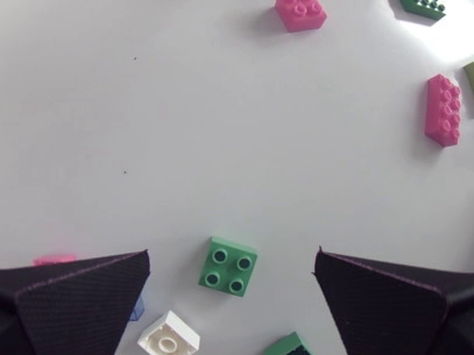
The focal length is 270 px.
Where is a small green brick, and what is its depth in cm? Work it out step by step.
Pixel: (228, 267)
Edges: (205, 260), (251, 274)
Size in pixels = sqrt((251 - 205)**2 + (274 - 260)**2) = 48 px
Actual size ~ 3.0 cm
Depth = focal length * actual size / size in pixels = 270 * 3.0 / 48 = 16.9 cm
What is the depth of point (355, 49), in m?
0.19
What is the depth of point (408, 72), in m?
0.19
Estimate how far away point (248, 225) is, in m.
0.18
